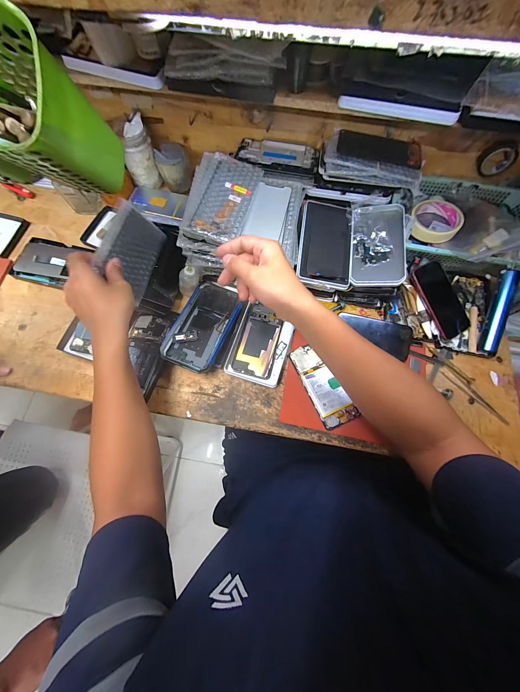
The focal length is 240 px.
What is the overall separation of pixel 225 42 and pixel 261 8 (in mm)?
307

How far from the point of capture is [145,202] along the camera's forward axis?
551mm

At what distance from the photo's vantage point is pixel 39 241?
0.527 metres

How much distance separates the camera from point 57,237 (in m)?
0.543

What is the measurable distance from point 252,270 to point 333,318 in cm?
11.7

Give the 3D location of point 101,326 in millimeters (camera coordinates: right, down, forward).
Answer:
(-207, -26, 318)

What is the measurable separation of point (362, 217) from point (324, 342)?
315 mm

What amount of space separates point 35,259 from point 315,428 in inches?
25.97

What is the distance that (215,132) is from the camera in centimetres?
50.5

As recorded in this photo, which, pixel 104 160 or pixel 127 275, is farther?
pixel 127 275

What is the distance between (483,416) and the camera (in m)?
0.426

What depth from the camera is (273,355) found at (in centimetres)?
45.4

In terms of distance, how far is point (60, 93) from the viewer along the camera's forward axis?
0.184 m

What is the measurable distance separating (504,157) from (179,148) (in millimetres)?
619

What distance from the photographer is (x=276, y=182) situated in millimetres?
447

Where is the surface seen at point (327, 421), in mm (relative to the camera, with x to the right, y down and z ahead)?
(117, 130, 420)

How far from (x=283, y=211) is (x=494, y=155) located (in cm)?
39.4

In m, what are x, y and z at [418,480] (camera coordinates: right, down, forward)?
(0.206, 0.175, 0.317)

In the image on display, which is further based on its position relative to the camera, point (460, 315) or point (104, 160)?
point (460, 315)

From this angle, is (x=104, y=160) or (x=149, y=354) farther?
(x=149, y=354)

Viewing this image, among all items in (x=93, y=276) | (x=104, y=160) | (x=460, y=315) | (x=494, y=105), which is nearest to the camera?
(x=494, y=105)

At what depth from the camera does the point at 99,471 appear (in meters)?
0.303

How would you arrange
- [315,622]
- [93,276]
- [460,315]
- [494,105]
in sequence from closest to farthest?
[494,105] < [315,622] < [93,276] < [460,315]
